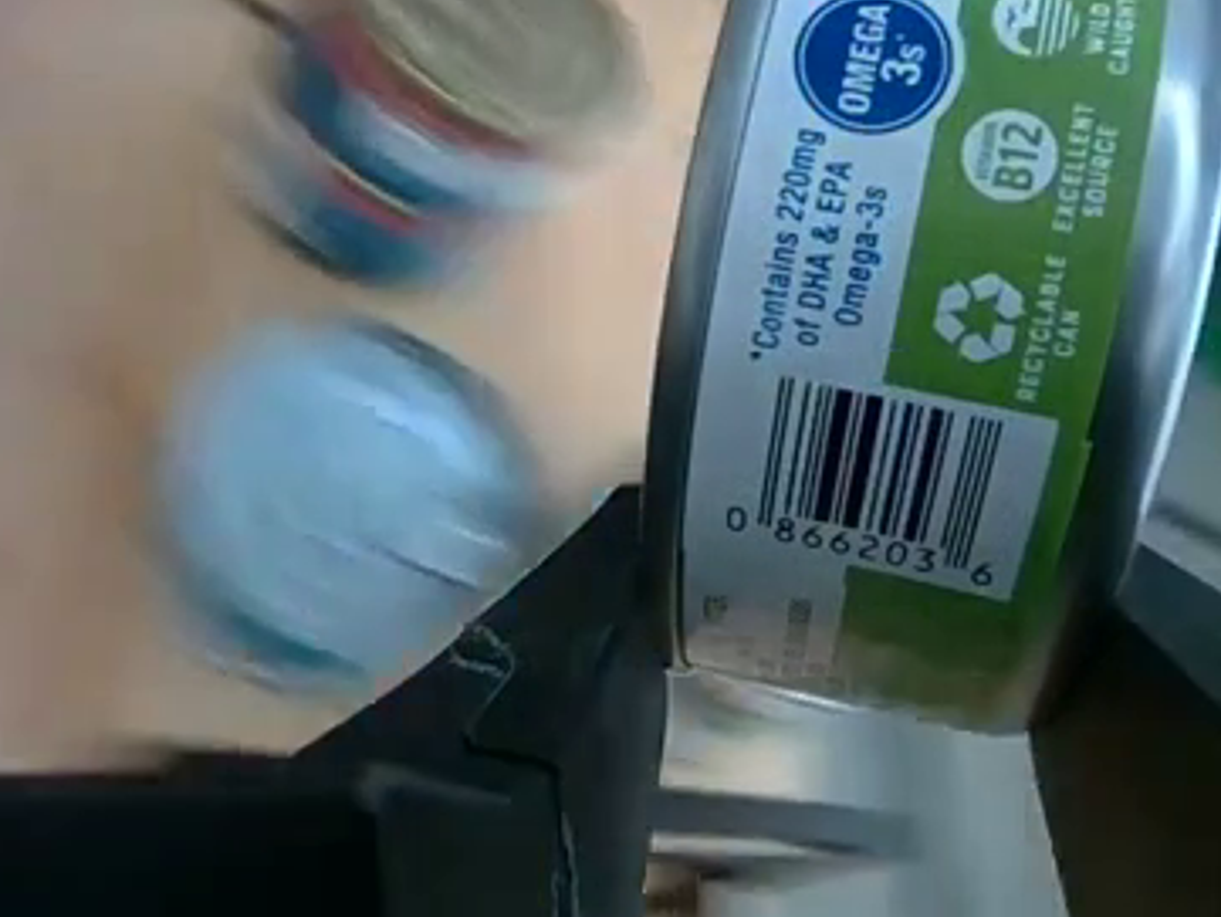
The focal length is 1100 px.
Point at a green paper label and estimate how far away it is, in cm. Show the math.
Pixel: (941, 265)
Endpoints: (683, 220), (1120, 294)
Span in the image = √((1120 − 683)² + (294 − 220)²) = 443 px
Physical span ≈ 3.0 cm
Depth = focal length × physical span ÷ span in the image = 1100 × 3.0 ÷ 443 = 7.4 cm
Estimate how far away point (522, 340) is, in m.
0.346
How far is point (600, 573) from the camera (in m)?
0.083
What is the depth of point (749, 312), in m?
0.076
